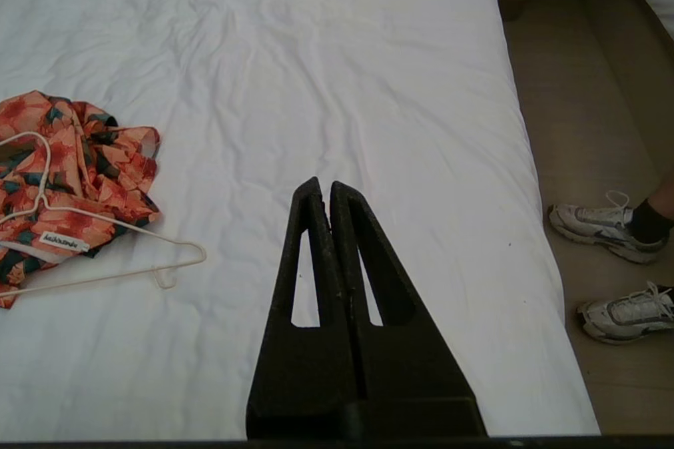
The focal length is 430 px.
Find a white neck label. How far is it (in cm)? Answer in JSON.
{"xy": [55, 240], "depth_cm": 55.7}
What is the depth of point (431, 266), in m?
0.569
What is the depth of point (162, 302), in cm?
55.6
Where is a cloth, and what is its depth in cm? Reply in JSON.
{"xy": [102, 170], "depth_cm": 62.4}
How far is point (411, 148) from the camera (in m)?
0.677
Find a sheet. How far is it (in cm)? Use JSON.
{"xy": [301, 74], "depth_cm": 77.1}
